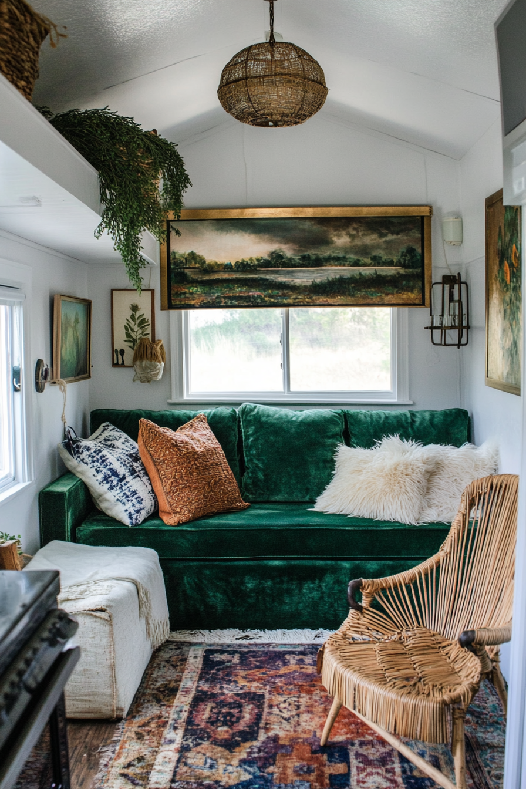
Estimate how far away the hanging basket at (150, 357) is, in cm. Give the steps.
Edges: (147, 337), (147, 382)
Real span ≈ 28.8 cm
Apparent span = 382 - 337 = 45 px
Focal length ≈ 620 px
Depth = focal length · real span / apparent span = 620 · 28.8 / 45 = 396.8 cm
